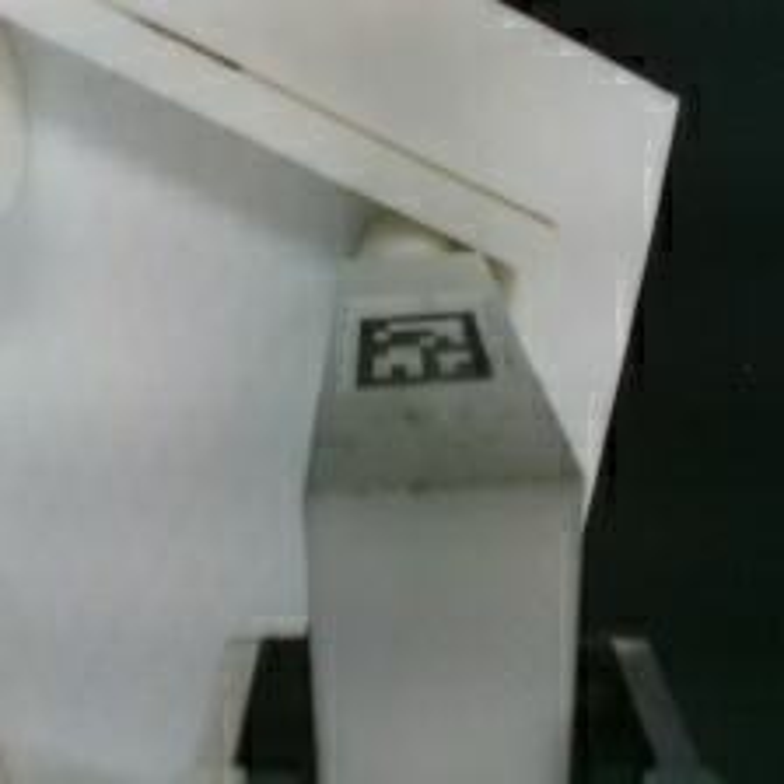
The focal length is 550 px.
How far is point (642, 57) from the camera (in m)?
0.15
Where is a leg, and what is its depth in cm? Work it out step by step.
Position in the image: (435, 491)
Edges: (306, 511), (579, 511)
Size in pixels = 579 - 306 = 273 px
Physical size ≈ 3.0 cm
Depth = focal length × physical size / size in pixels = 550 × 3.0 / 273 = 6.0 cm
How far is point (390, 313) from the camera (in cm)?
8.9
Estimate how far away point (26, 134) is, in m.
0.14
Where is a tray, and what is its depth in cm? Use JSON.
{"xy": [211, 386], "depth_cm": 15.7}
